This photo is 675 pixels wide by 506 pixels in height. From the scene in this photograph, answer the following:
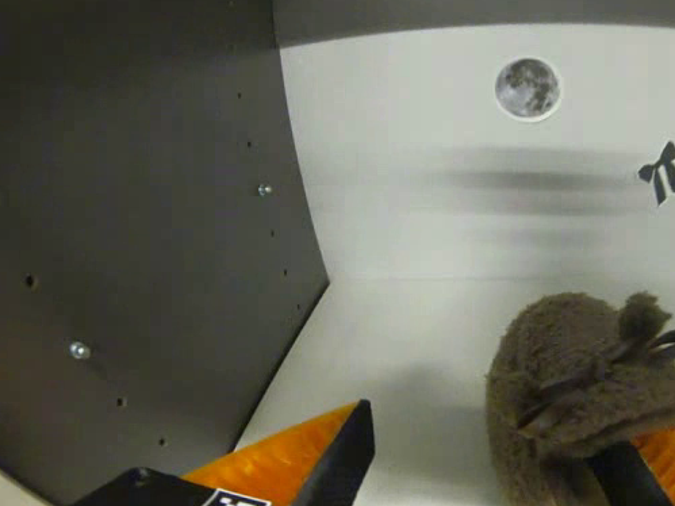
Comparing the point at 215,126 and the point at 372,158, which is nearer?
the point at 215,126

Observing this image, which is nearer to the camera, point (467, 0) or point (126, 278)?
point (126, 278)

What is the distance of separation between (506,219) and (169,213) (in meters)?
0.22

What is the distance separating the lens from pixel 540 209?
0.887ft

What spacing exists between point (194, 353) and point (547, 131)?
0.25m

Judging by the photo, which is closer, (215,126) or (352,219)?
(215,126)

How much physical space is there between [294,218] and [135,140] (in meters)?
0.15

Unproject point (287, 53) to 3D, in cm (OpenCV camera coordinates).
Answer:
(-4.5, -15.1, 27.2)

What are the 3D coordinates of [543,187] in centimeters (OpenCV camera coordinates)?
(13.6, -5.0, 26.2)

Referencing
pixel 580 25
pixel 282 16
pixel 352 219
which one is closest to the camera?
pixel 580 25

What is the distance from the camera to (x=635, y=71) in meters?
0.20

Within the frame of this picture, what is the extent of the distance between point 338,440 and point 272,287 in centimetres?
15.8

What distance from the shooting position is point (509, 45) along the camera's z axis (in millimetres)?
220

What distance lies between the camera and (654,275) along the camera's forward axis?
0.867 feet

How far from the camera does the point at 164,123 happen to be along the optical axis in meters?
0.18

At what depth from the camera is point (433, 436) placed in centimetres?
20.4

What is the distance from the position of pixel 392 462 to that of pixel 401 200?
19.5 cm

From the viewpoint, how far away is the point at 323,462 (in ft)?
0.39

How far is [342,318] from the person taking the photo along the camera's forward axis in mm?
314

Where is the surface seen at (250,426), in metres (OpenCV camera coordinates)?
(-0.059, 0.113, 0.235)

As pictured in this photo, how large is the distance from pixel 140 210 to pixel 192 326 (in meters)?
0.07

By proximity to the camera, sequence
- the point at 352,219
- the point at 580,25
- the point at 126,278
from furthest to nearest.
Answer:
the point at 352,219
the point at 580,25
the point at 126,278

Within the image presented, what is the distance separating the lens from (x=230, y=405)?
22.5 centimetres
